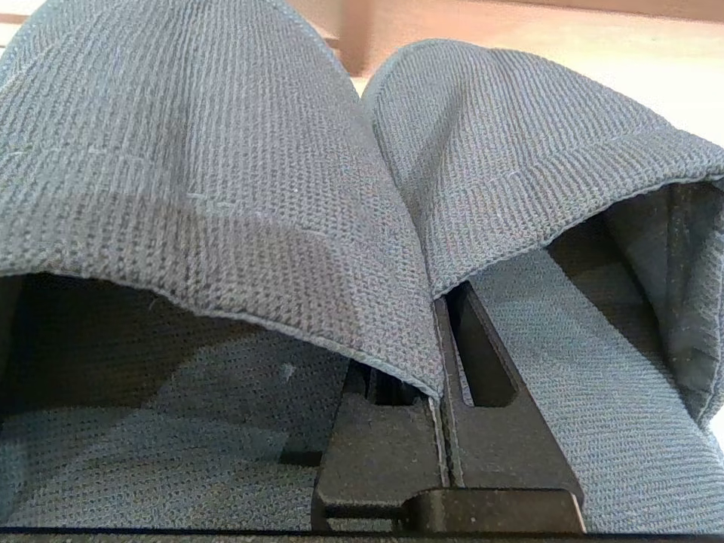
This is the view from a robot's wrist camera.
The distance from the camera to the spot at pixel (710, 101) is 68.2cm.
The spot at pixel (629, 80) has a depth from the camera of 67.9cm.
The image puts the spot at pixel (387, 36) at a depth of 67.3cm.
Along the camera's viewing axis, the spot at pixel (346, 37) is 62.4cm out.
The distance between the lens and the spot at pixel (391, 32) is 67.3cm.
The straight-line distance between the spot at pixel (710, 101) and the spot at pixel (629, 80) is 12.5cm.
